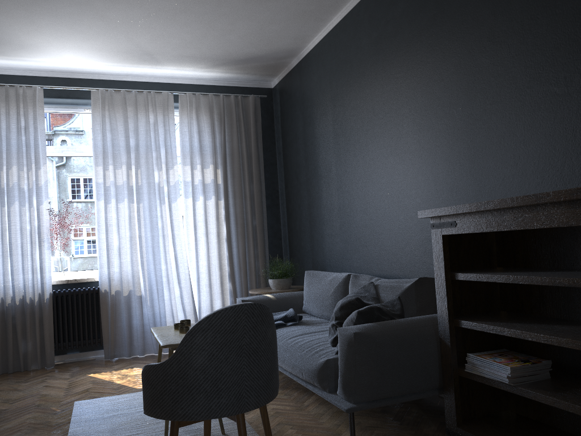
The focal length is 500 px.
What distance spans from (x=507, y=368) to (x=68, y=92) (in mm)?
4938

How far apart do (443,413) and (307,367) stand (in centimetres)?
85

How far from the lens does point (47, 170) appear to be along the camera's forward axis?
211 inches

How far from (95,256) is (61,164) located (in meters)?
1.05

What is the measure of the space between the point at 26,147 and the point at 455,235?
4.21 meters

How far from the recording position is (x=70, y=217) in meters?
5.41

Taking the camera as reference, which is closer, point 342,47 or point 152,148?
point 342,47

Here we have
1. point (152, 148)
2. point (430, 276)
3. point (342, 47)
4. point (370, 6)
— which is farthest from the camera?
point (152, 148)

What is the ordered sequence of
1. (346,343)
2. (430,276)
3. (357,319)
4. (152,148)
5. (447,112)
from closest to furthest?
(346,343), (357,319), (447,112), (430,276), (152,148)

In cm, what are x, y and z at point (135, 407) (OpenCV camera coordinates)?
(-105, 123, 342)

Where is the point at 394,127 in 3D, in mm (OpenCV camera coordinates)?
(753, -713, 3638)

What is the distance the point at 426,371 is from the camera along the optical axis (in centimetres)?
260

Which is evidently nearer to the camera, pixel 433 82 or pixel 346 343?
pixel 346 343

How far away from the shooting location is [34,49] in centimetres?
465

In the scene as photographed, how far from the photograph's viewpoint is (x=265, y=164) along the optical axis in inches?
236

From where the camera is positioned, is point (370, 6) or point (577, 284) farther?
point (370, 6)

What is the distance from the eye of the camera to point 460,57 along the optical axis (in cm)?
295

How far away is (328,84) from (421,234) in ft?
6.26

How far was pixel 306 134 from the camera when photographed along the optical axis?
5.17 meters

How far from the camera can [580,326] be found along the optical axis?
2130 mm

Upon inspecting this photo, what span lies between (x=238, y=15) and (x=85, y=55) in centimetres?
167

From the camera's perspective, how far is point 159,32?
14.7 feet

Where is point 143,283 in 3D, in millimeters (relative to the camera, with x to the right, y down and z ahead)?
(-1519, 590, 5212)
